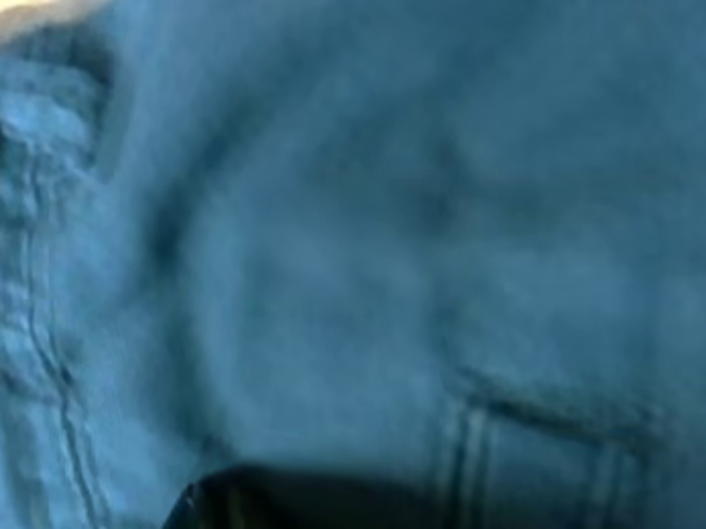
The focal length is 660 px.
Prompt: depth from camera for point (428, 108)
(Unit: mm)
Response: 81 millimetres

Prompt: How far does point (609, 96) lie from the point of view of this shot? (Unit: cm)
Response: 7.1 centimetres

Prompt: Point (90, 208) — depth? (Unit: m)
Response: 0.110 metres

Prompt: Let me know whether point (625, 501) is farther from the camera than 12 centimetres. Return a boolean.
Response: false

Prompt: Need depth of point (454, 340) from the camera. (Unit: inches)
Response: 3.3 inches

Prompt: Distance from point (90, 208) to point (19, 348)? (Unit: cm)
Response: 3.8 centimetres

